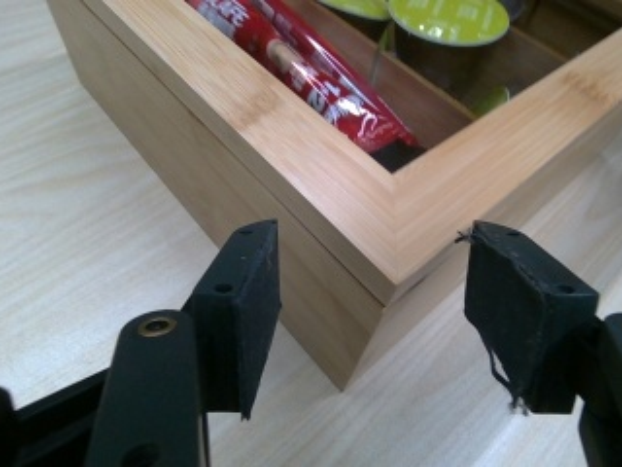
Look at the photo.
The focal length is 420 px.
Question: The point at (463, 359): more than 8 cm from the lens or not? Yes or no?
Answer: yes

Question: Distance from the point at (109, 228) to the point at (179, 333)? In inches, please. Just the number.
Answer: 6

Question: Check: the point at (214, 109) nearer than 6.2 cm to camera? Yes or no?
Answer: no

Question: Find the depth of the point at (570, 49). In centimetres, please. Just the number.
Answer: 23

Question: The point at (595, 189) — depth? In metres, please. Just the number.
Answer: 0.24

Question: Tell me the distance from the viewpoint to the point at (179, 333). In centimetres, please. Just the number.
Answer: 7

